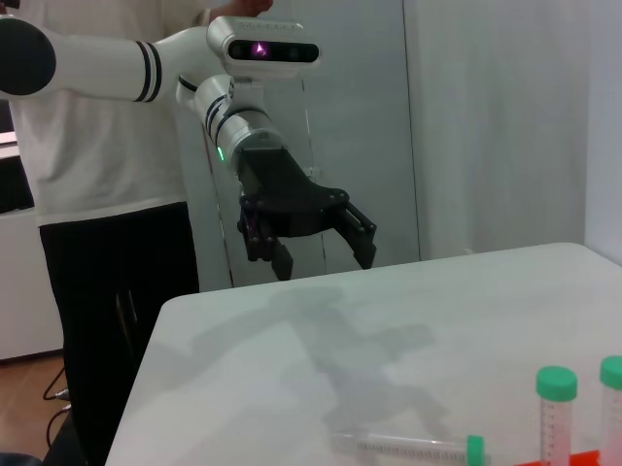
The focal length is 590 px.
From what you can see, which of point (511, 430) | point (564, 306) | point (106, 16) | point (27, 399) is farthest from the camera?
point (27, 399)

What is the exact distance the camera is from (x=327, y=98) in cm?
212.8

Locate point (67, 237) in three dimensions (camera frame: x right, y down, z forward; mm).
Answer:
(-478, 5, 1134)

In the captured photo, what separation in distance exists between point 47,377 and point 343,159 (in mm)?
1278

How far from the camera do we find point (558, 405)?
34.6 centimetres

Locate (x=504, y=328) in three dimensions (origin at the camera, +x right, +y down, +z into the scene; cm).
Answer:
(20.8, 10.5, 65.8)

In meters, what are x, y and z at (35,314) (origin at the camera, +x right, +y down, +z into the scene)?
(-1.008, 0.285, 2.124)

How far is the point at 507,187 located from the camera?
53.57 inches

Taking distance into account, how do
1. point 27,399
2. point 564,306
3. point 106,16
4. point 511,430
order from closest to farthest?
point 511,430
point 564,306
point 106,16
point 27,399

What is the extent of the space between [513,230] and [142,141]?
83.8 cm

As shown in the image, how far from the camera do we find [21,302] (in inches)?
83.22

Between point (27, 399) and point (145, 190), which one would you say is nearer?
point (145, 190)

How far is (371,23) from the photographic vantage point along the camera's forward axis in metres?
2.038

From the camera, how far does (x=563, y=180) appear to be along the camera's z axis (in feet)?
3.676

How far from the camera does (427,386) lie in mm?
560

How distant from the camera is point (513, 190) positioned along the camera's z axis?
1.335 m

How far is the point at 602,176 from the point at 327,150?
4.733ft

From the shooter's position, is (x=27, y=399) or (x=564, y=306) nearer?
(x=564, y=306)

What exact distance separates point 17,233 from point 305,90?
111.0 cm

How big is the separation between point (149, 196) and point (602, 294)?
2.701 feet

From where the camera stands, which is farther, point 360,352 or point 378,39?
point 378,39

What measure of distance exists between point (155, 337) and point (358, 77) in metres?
1.587

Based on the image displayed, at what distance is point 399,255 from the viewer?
90.94 inches
